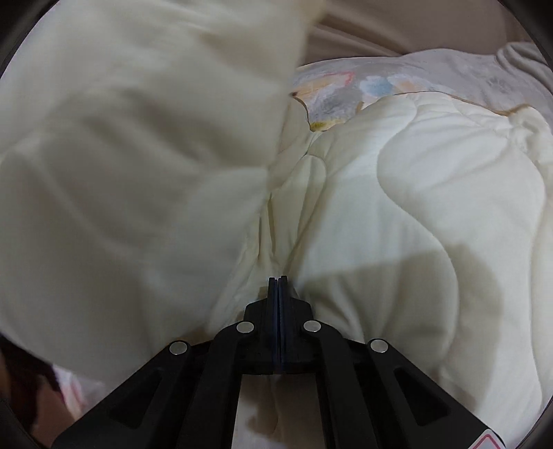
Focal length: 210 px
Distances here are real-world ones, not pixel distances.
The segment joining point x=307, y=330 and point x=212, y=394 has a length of 4.2 cm.
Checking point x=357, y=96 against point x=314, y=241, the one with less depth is point x=314, y=241.
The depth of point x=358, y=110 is 25.1 cm.
